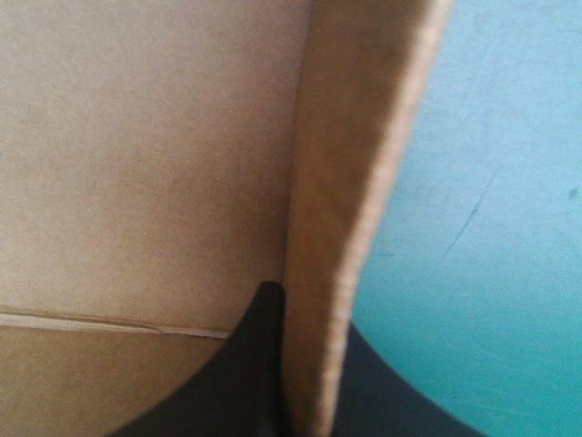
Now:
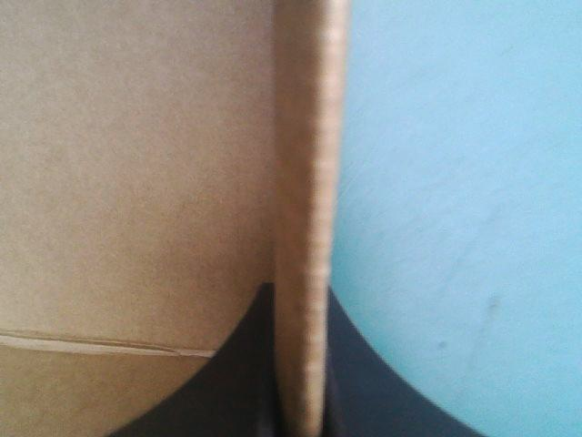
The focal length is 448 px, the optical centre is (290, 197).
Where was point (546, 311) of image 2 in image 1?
out of view
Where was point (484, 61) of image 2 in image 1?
out of view
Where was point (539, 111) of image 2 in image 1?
out of view
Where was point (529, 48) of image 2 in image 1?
out of view
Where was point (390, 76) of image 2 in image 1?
out of view
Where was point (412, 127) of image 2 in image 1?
out of view
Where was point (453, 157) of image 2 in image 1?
out of view
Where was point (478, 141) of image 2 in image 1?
out of view
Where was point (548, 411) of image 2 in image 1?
out of view
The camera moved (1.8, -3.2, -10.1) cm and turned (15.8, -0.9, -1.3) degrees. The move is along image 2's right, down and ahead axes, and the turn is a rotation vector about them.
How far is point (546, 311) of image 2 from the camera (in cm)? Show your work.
Same point in image 1: out of view, so can't triangulate
Depth ≈ 26.4 cm
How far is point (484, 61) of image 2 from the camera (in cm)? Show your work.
Same point in image 1: out of view, so can't triangulate
Depth ≈ 25.3 cm
